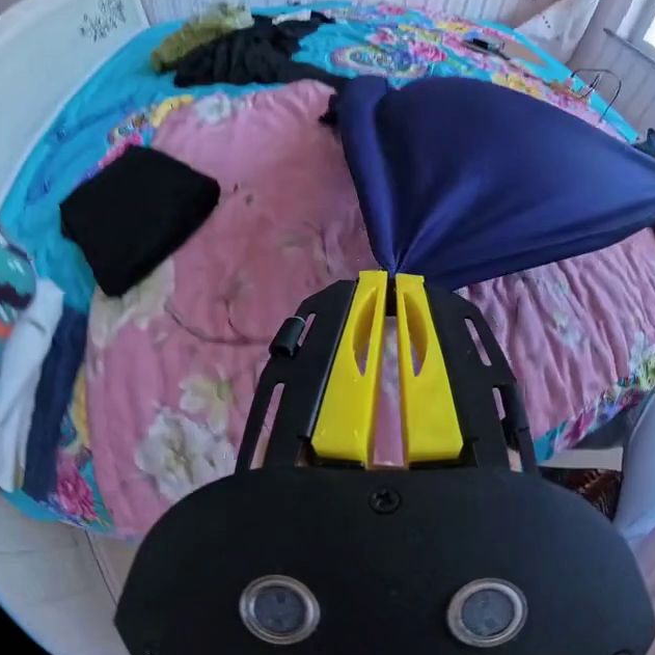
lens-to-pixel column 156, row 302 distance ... 40.6 centimetres.
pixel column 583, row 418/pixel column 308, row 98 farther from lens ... Pixel column 308, row 98.
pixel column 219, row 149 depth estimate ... 50.9 centimetres.
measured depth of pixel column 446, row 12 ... 99.6 centimetres.
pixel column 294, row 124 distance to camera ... 53.4 centimetres.
